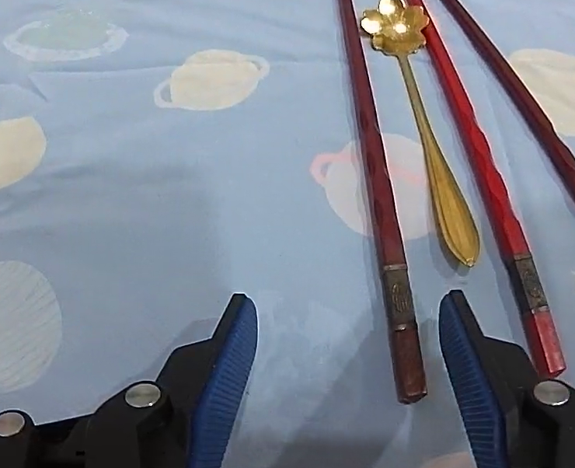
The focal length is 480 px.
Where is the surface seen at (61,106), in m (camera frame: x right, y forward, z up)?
(-0.095, 0.178, 0.050)

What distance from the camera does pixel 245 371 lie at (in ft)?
0.383

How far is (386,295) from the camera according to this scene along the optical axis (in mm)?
139

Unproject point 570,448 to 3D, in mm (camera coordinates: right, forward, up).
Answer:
(43, 61, -36)

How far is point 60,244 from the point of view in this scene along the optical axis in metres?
0.151

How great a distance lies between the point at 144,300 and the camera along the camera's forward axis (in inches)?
5.61

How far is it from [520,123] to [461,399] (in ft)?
0.379

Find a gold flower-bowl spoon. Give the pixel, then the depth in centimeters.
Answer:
(416, 105), 17.0 centimeters

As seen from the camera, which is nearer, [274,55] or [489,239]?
[489,239]

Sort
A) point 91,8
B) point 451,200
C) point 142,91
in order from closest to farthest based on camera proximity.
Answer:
1. point 451,200
2. point 142,91
3. point 91,8

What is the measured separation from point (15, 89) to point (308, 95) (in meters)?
0.133

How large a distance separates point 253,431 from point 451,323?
6.1cm

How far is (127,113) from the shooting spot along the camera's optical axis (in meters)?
0.174

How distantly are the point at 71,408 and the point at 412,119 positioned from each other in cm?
15.2

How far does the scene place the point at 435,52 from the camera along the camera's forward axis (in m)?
0.179

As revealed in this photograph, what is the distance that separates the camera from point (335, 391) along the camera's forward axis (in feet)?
0.423

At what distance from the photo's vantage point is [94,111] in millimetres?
175
